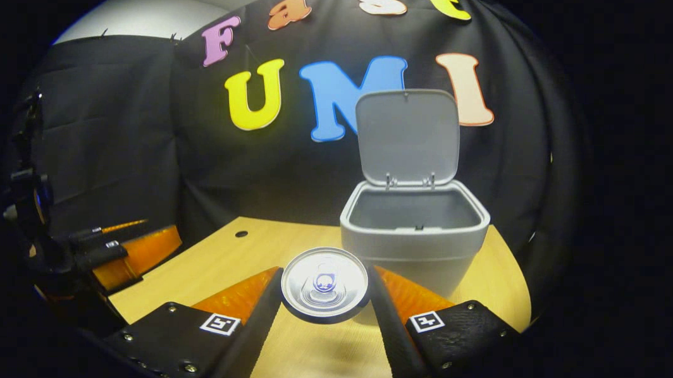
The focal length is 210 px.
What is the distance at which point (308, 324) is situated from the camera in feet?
1.062

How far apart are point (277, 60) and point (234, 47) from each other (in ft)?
0.887

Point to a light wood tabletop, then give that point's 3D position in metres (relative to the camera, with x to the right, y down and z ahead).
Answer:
(223,256), at (-0.361, 0.250, 0.541)

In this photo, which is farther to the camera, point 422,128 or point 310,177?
point 310,177

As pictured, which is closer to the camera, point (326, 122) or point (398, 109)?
point (398, 109)

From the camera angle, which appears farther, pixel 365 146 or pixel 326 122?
pixel 326 122

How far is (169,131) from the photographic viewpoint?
2.436ft

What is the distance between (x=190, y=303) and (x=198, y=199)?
669 mm

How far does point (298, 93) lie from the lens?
22.99 inches

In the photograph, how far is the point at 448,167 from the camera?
342mm

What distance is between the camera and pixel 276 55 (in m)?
0.550

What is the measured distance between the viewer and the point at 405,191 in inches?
14.56

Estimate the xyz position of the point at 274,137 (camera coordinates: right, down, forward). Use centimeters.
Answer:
(-21.5, -20.3, 65.2)

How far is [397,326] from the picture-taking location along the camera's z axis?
0.069m

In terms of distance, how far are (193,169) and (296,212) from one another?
58.8 cm

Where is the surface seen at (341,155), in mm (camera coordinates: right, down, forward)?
(18, -121, 623)

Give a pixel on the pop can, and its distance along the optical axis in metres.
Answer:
[324, 283], 0.122 metres

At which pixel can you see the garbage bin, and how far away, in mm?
(414, 240), 205 mm

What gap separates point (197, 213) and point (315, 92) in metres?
0.886

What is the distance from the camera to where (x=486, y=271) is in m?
0.391
